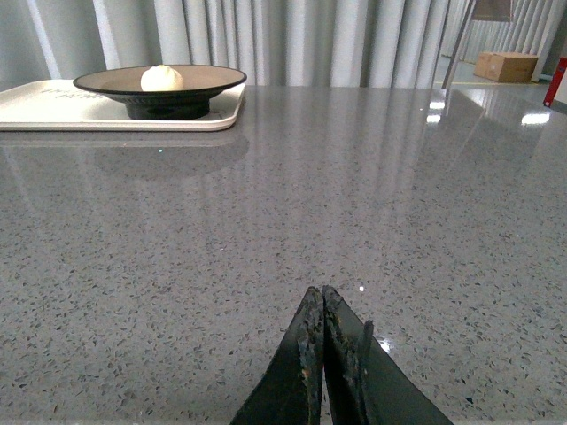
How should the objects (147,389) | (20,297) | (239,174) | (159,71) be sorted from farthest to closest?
(159,71), (239,174), (20,297), (147,389)

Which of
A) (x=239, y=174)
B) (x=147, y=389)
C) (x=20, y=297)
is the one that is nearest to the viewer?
(x=147, y=389)

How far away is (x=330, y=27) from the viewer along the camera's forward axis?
67.7 centimetres

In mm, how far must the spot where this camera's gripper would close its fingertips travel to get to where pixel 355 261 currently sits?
124

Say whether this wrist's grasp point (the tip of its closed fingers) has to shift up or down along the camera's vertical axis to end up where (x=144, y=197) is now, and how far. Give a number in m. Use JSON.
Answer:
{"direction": "up", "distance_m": 0.039}

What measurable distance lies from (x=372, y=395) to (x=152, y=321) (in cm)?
13.8

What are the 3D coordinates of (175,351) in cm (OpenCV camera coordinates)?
(-4.8, 6.1, 15.8)

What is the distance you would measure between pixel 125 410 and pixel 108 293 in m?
0.072

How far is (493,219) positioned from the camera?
0.266 metres

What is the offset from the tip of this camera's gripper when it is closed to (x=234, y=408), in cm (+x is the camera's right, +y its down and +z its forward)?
(-2.7, 5.2, 3.6)

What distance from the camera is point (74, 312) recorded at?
17.6 cm

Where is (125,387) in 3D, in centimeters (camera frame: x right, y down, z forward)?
(-6.5, 7.0, 14.3)

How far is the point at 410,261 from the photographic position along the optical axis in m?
0.219

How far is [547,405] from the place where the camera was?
139 millimetres

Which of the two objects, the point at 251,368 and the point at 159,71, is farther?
the point at 159,71

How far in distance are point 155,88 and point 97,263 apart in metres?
0.314

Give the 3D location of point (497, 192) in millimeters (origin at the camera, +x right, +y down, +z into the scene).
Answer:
(187, -21, 306)

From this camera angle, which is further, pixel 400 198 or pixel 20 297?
pixel 400 198

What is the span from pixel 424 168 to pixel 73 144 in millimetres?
379

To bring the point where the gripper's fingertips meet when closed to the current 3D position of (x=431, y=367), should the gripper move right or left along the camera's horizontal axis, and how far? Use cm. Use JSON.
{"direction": "right", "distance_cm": 5.7}

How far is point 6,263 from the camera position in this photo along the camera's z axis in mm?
210

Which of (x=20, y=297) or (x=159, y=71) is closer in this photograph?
(x=20, y=297)

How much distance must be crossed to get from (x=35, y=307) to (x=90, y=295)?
0.084ft

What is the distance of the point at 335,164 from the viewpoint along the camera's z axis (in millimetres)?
357

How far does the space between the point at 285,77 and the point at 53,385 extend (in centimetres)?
68.1

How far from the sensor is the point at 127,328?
0.555 ft

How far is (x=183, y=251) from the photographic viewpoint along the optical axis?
22.4 cm
